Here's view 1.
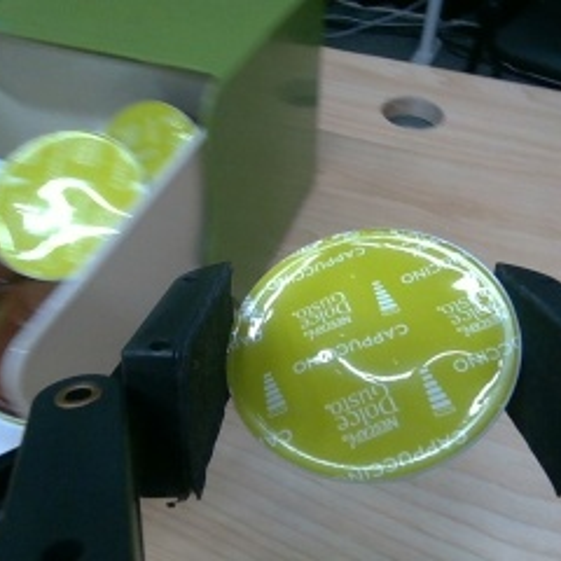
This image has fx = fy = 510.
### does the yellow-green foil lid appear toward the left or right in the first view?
Right.

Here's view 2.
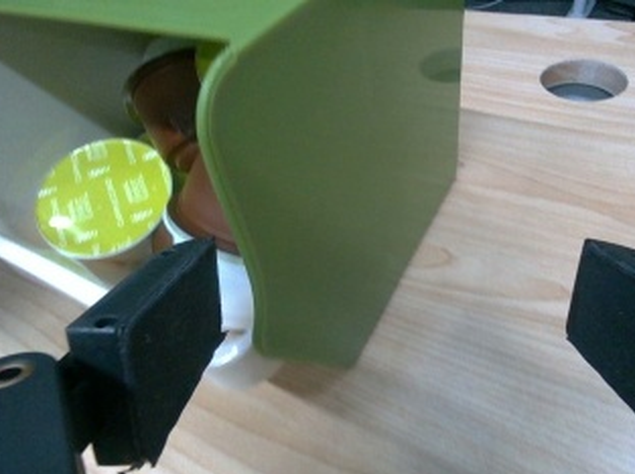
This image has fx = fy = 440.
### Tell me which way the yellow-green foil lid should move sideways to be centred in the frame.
Right.

